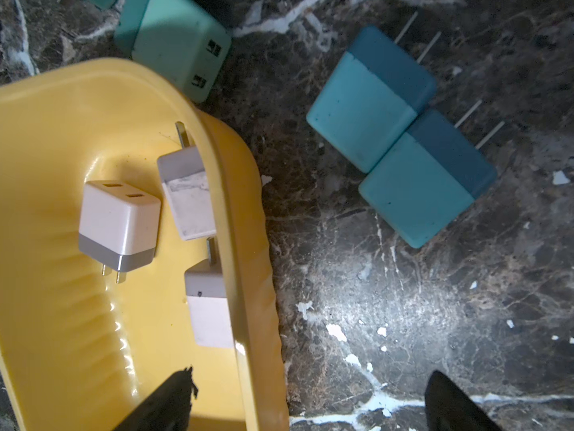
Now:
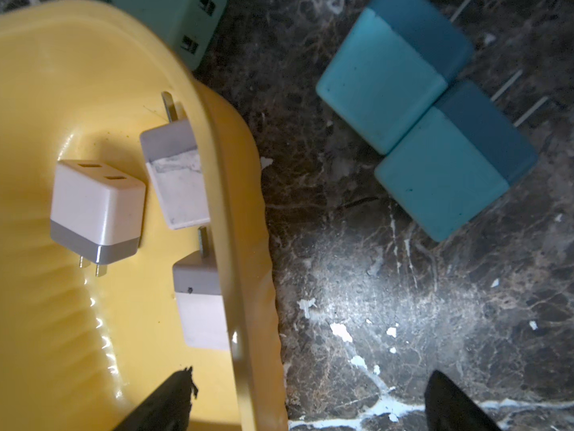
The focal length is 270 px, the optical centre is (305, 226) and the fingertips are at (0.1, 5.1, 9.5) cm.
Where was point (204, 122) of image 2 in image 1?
[210, 150]
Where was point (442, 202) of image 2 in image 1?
[417, 214]
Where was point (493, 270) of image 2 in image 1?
[471, 273]
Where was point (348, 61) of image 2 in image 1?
[332, 95]
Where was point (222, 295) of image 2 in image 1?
[227, 298]
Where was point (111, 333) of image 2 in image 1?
[128, 335]
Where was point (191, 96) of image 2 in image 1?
[199, 129]
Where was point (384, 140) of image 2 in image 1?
[365, 160]
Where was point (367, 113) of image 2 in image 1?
[349, 138]
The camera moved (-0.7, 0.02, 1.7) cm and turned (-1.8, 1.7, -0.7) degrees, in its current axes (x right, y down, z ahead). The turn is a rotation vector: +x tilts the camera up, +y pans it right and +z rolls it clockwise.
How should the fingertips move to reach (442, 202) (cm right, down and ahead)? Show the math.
In image 1: (417, 214)
Lens distortion: small
With the camera's turn undone = (417, 214) rotated by (1.8, -1.7, 0.7) degrees = (408, 207)
Shift in x = 408 - 442 = -34 px
Pixels from centre = 408 - 305 = 103 px
Depth = (focal length · move right - pixels from centre · move ahead) / shift = (270 · (-0.7) - 103 · 1.7) / (-34) = (-189 - 175.1) / (-34) = -364.1 / (-34) = 10.7 cm
Right of the camera = (x - centre x) · depth / focal length = (442 - 305) · 10.7 / 270 = 5.4 cm
Down from the camera = (y - centre y) · depth / focal length = (202 - 226) · 10.7 / 270 = -1.0 cm
Offset = (right, down, depth) - fingertips = (5.4, -1.0, 10.7) - (0.1, 5.1, 9.5) = (5.3, -6.1, 1.2) cm
Would the fingertips close on that exact spot? no
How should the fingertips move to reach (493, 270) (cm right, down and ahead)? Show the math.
In image 1: (471, 273)
Lens distortion: small
With the camera's turn undone = (471, 273) rotated by (1.8, -1.7, 0.7) degrees = (459, 265)
Shift in x = 459 - 493 = -34 px
Pixels from centre = 459 - 305 = 154 px
Depth = (focal length · move right - pixels from centre · move ahead) / shift = (270 · (-0.7) - 154 · 1.7) / (-34) = (-189 - 261.8) / (-34) = -450.8 / (-34) = 13.3 cm
Right of the camera ≈ 9.3 cm
Down from the camera ≈ 2.0 cm
Offset = (right, down, depth) - fingertips = (9.3, 2.0, 13.3) - (0.1, 5.1, 9.5) = (9.2, -3.1, 3.8) cm
Would the fingertips close on that exact spot? no
